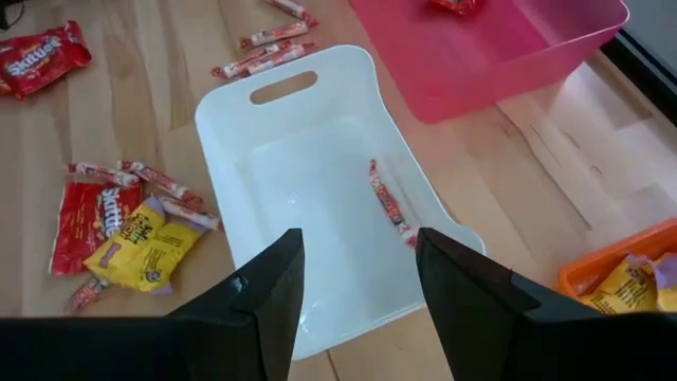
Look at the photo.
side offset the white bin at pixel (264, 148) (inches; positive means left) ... 3
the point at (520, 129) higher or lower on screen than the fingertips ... higher
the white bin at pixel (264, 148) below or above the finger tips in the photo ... above
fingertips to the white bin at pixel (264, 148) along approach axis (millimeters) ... 217
